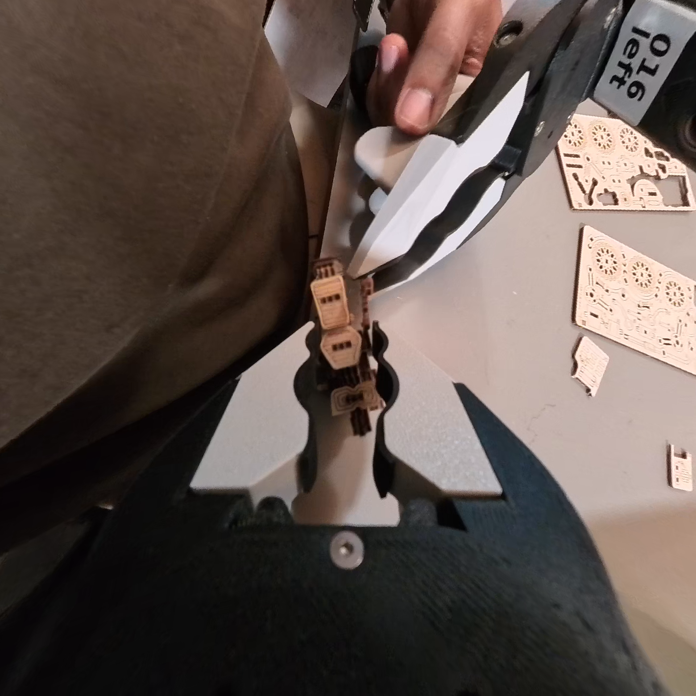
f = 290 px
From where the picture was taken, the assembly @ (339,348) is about 14 centimetres away.
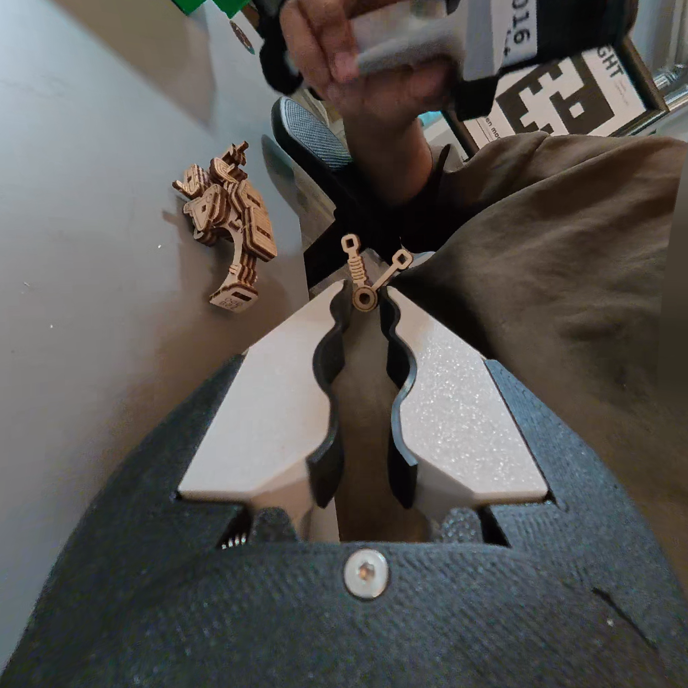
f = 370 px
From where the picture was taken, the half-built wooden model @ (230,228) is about 17 centimetres away.
